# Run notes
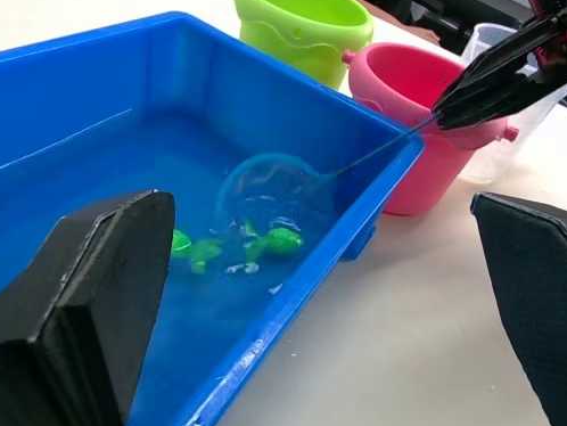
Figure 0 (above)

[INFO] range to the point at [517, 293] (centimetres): 8
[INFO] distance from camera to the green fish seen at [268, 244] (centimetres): 26
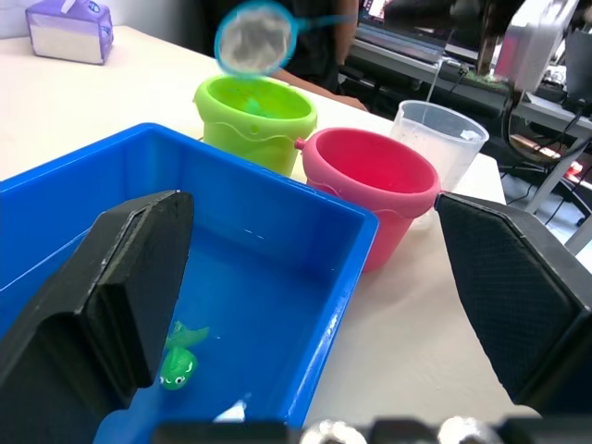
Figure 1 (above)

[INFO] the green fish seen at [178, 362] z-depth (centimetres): 18
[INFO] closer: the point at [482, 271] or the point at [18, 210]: point at [482, 271]
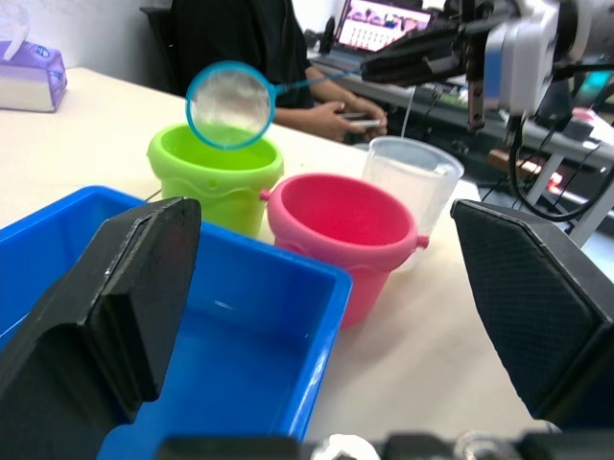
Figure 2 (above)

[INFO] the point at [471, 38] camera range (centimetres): 23
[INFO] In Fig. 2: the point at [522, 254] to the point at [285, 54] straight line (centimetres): 97
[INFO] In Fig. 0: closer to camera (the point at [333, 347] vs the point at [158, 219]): point at [158, 219]
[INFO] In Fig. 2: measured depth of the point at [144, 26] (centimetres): 101
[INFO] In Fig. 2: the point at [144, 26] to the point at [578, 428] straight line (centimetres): 121
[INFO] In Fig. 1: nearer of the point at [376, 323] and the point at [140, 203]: point at [140, 203]
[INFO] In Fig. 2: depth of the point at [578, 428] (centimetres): 6
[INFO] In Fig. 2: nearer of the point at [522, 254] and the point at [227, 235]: point at [522, 254]
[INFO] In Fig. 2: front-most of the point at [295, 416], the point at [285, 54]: point at [295, 416]
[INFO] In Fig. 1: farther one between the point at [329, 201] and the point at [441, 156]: point at [441, 156]
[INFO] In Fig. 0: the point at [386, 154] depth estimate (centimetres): 27
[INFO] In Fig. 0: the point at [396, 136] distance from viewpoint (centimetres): 26
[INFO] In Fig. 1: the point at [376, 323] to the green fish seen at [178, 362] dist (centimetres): 15
